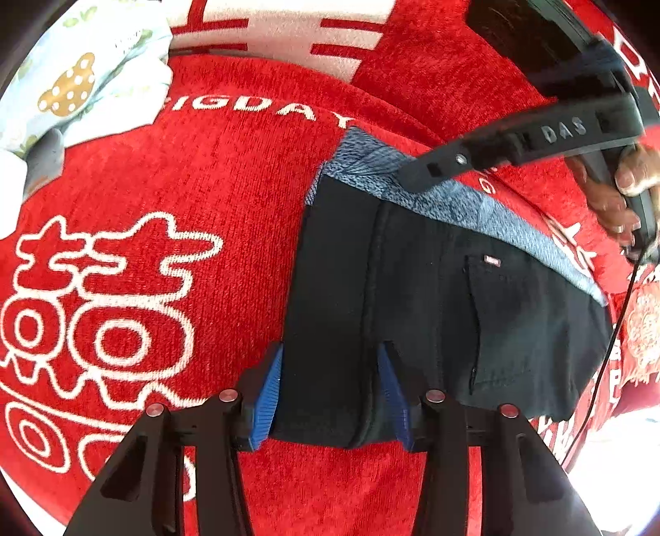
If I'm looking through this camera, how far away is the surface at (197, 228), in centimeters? about 12.2 centimeters
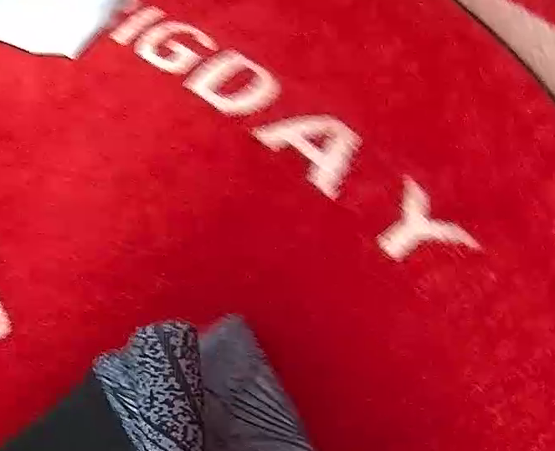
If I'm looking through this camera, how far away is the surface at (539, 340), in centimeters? about 14.8 centimeters
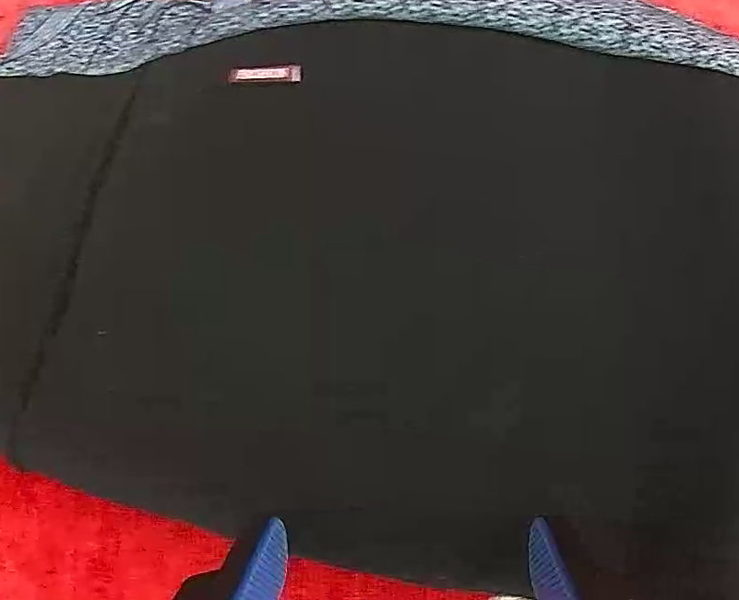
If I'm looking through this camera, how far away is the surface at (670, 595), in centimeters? about 12.5 centimeters
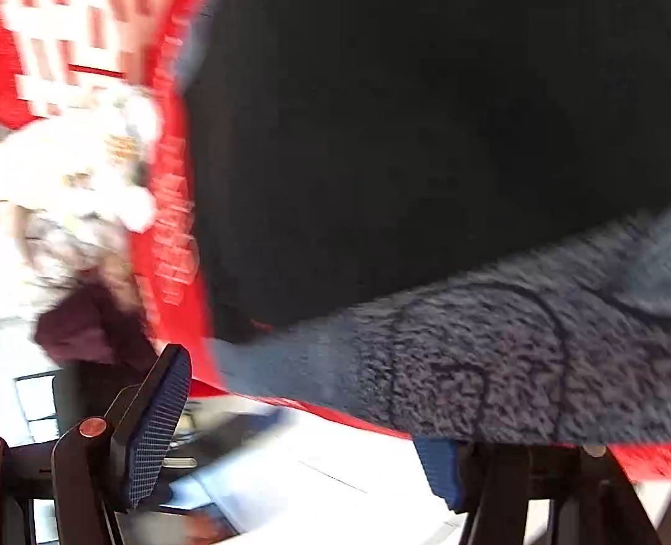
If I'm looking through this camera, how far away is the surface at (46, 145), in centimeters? about 50.9 centimeters
